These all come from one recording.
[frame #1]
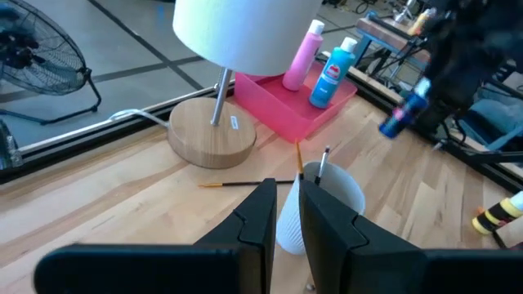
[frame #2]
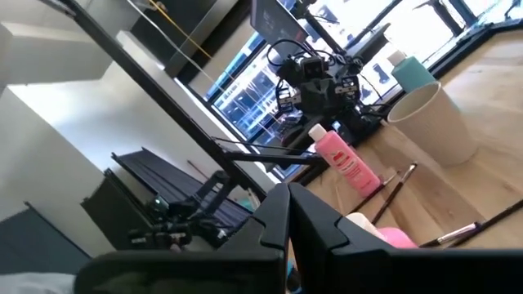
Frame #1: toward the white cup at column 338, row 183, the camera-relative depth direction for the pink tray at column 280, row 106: closer
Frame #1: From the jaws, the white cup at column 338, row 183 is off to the right as seen in the photo.
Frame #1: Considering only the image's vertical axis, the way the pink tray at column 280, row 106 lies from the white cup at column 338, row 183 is up.
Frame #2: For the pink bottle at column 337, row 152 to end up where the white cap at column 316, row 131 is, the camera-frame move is 0.035 metres left, 0.037 metres up and 0.008 metres forward.
